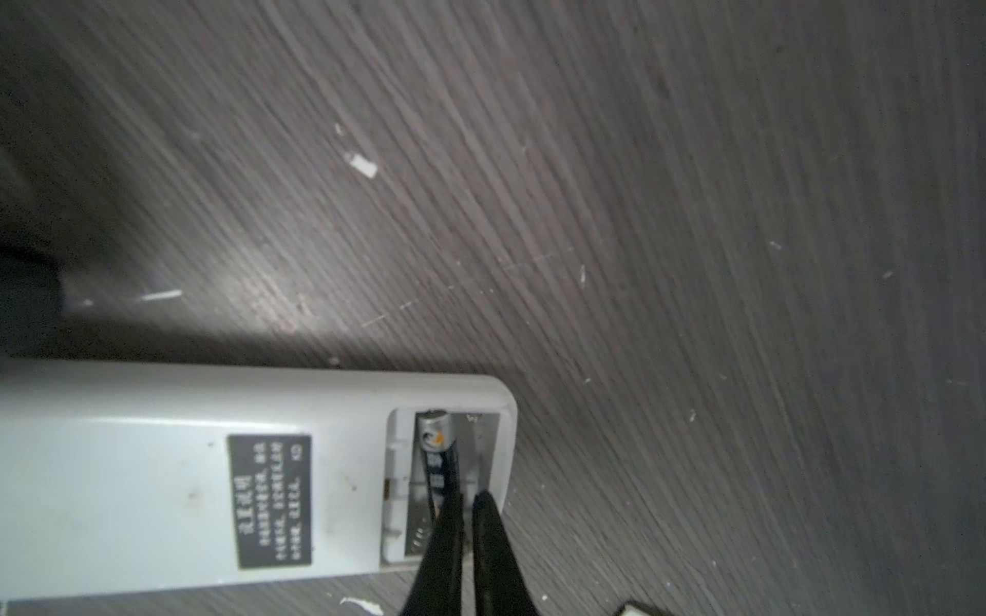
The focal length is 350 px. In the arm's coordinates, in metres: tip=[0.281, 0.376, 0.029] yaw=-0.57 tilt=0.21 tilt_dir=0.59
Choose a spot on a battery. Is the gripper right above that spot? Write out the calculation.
Battery: pixel (436, 430)
Where the gripper would land: (467, 498)
Gap right in the image ≈ -0.008 m
Gap up in the image ≈ 0.024 m
Image right, in the arm's axes = (cos(yaw), sin(yaw)) = (cos(-0.57), sin(-0.57)) = (0.842, -0.540)
Image up, in the arm's axes = (-sin(yaw), cos(yaw)) = (0.540, 0.842)
Move = gap right * image right + gap up * image up = -0.008 * (0.842, -0.540) + 0.024 * (0.540, 0.842) = (0.006, 0.025) m
New position = tip + move = (0.281, 0.376) + (0.006, 0.025) = (0.287, 0.401) m
Length of the move = sqrt(0.006^2 + 0.025^2) = 0.026 m
Lined up (within 0.02 m)? 0.026 >= 0.02, so no
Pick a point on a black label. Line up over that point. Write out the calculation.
Black label: pixel (268, 458)
Where the gripper would land: (467, 498)
Gap right in the image ≈ -0.046 m
Gap up in the image ≈ 0.022 m
Image right, in the arm's axes = (cos(yaw), sin(yaw)) = (cos(-0.57), sin(-0.57)) = (0.842, -0.540)
Image up, in the arm's axes = (-sin(yaw), cos(yaw)) = (0.540, 0.842)
Move = gap right * image right + gap up * image up = -0.046 * (0.842, -0.540) + 0.022 * (0.540, 0.842) = (-0.027, 0.043) m
New position = tip + move = (0.281, 0.376) + (-0.027, 0.043) = (0.254, 0.419) m
Length of the move = sqrt((-0.027)^2 + 0.043^2) = 0.051 m
Already lined up (within 0.02 m)? 0.051 >= 0.02, so no
